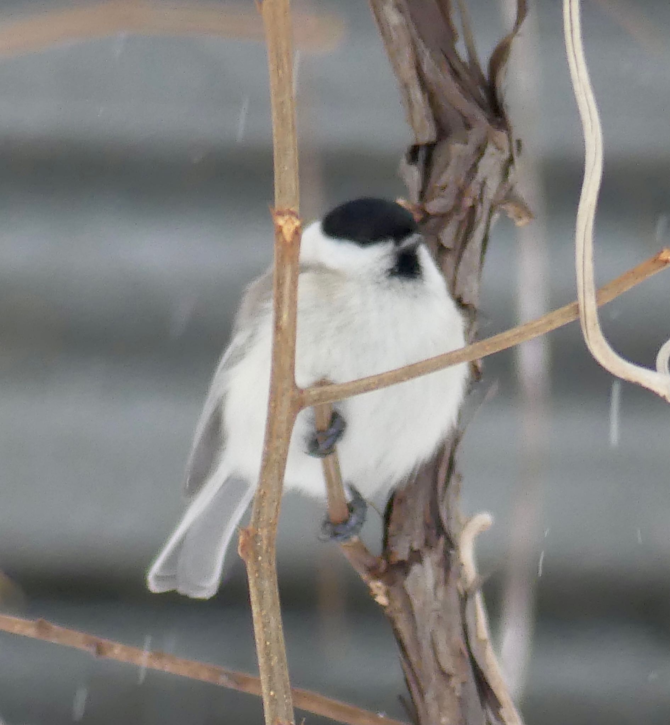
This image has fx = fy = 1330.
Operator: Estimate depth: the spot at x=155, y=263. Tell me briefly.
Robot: The camera is separated from the spot at x=155, y=263 by 409mm.
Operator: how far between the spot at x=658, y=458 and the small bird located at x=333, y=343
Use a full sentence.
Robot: As the crow flies, the spot at x=658, y=458 to the small bird located at x=333, y=343 is 136mm.
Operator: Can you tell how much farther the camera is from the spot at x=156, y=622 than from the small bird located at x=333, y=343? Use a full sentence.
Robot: The spot at x=156, y=622 is farther from the camera than the small bird located at x=333, y=343 by 87mm.
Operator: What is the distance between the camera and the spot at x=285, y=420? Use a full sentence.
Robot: The distance from the camera to the spot at x=285, y=420 is 228mm.
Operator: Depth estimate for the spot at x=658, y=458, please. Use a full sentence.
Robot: The estimated depth of the spot at x=658, y=458 from the camera is 413mm.
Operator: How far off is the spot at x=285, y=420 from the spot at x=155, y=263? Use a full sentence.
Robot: Between the spot at x=155, y=263 and the spot at x=285, y=420, the distance is 191mm.
